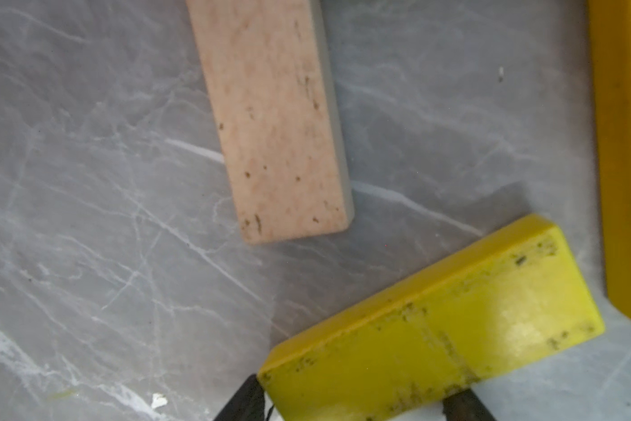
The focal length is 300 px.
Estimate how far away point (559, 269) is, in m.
0.07
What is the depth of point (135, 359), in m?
0.12
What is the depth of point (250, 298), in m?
0.10
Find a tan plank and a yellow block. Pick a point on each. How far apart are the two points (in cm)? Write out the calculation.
Tan plank: at (254, 7), depth ≈ 7.2 cm
Yellow block: at (499, 307), depth ≈ 7.5 cm
Difference in the image plane ≈ 9.0 cm
Depth difference = 7.5 - 7.2 = 0.3 cm
Total distance = √(difference in the image plane² + depth difference²) = √(9.0² + 0.3²) = 9.0 cm
